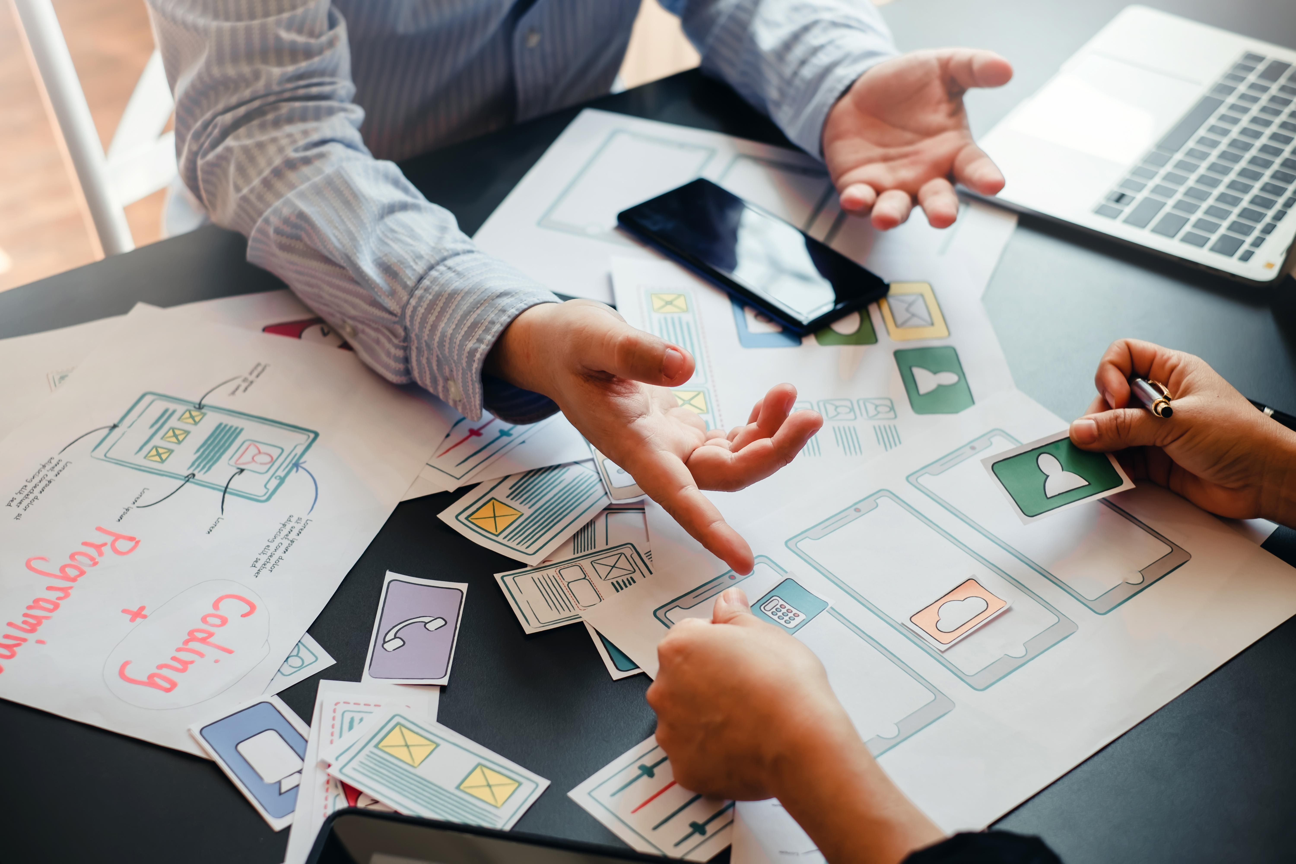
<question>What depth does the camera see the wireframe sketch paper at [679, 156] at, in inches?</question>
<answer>About 27.2 inches</answer>
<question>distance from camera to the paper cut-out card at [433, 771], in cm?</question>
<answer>About 40.8 centimetres</answer>
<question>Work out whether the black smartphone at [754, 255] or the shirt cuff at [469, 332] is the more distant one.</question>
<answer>The black smartphone</answer>
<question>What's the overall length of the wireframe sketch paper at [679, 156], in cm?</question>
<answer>About 28.8 centimetres</answer>
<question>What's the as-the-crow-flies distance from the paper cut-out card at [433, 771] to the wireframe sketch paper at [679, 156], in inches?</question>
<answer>About 16.2 inches</answer>
